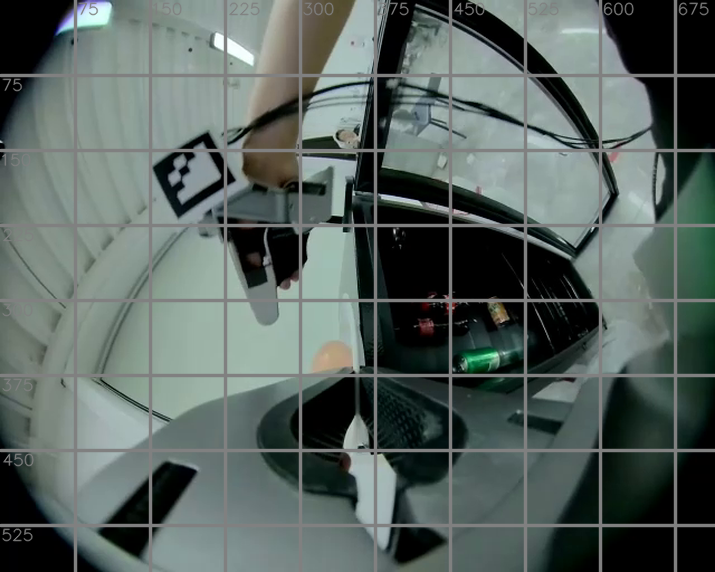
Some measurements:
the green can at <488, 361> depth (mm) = 387
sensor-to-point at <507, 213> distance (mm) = 325
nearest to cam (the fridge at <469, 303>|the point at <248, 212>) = point at <248, 212>
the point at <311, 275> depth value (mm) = 1162
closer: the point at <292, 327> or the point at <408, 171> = point at <408, 171>
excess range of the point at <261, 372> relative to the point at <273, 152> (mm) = 569
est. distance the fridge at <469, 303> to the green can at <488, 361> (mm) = 204
